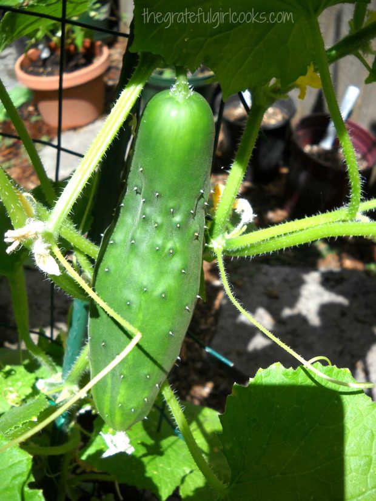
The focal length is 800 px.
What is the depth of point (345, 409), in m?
0.40
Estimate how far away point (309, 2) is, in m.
0.38
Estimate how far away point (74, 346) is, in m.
0.44
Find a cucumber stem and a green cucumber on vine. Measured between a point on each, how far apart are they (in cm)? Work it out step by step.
Cucumber stem: at (338, 119), depth ≈ 38.1 cm
Green cucumber on vine: at (154, 253), depth ≈ 37.7 cm
Difference across the image ≈ 10.9 cm
Depth difference = 38.1 - 37.7 = 0.4 cm
Straight-line distance = √(difference across the image² + depth difference²) = √(10.9² + 0.4²) = 10.9 cm
